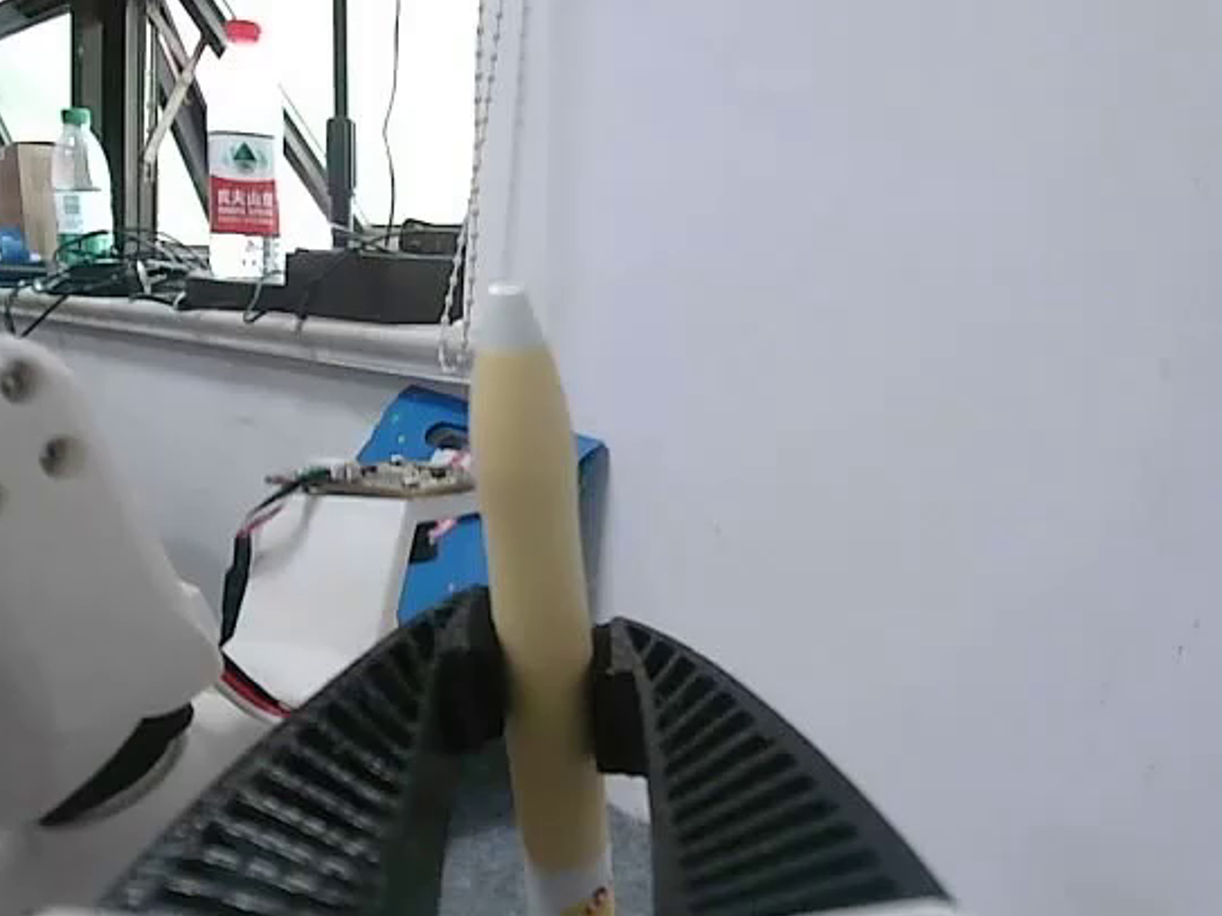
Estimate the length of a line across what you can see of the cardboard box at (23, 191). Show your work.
True size ≈ 10.3 cm
Edge pixels: (23, 142), (23, 237)
Size in pixels = 237 - 142 = 95 px
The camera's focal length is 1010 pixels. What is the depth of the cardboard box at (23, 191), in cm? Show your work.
Distance = focal length × true size / size in pixels = 1010 × 10.3 / 95 = 109.5 cm
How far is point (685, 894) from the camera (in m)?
0.082
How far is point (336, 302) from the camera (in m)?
0.778
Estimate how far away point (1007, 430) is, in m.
0.440
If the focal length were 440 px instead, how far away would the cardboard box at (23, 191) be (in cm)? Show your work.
Distance = focal length × true size / size in pixels = 440 × 10.3 / 95 = 47.7 cm
